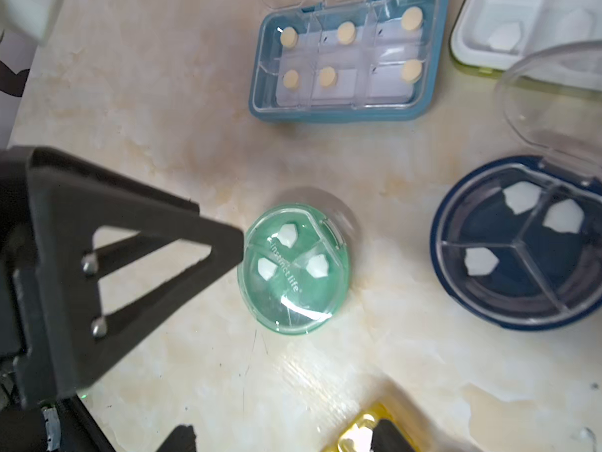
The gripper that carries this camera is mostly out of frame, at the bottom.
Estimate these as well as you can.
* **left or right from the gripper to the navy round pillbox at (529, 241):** right
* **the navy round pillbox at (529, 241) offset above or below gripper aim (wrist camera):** 2.4 centimetres up
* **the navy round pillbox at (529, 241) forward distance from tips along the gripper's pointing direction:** 8.1 centimetres
